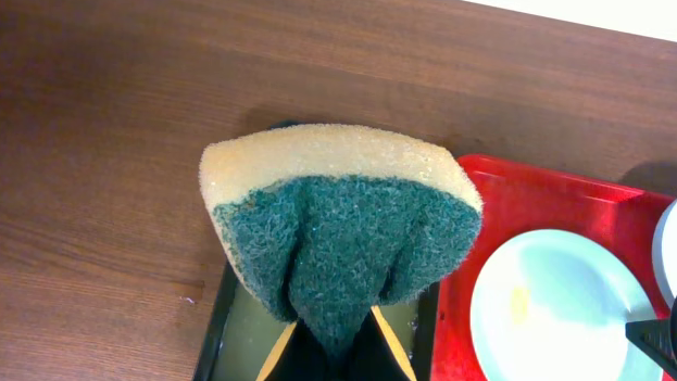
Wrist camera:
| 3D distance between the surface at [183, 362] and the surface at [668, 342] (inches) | 16.6 |
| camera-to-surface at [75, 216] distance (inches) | 13.5 |
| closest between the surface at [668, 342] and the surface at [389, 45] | surface at [668, 342] |
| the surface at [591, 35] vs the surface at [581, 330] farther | surface at [591, 35] |
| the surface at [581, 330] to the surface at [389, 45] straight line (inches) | 14.9 |
